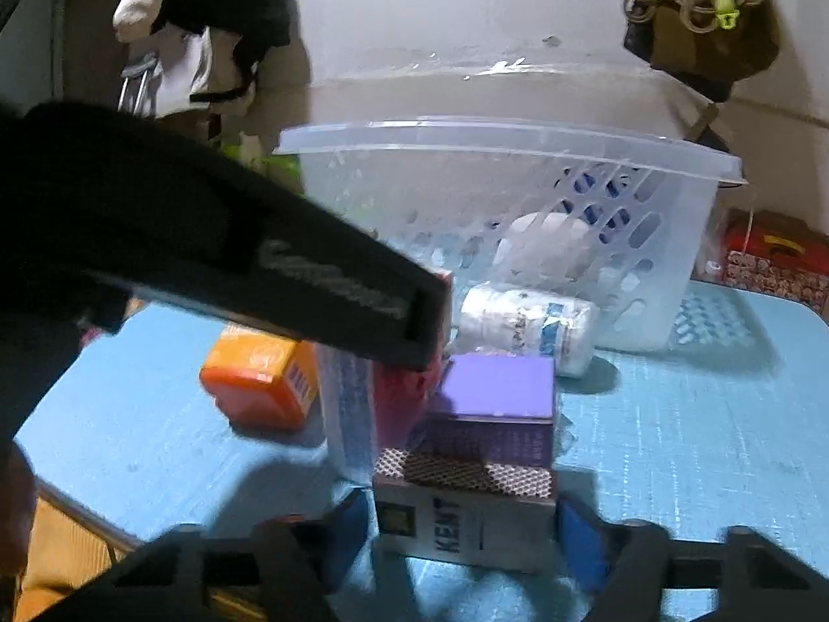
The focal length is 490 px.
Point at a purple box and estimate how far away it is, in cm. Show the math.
Pixel: (492, 407)
Edges: (431, 400), (555, 413)
Size in the image = sqrt((555 - 431)**2 + (413 - 400)**2) = 125 px
True size ~ 3.8 cm
Distance = focal length * true size / size in the image = 490 * 3.8 / 125 = 14.9 cm
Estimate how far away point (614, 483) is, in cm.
19.6
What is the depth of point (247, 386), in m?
0.195
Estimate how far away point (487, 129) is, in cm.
22.5
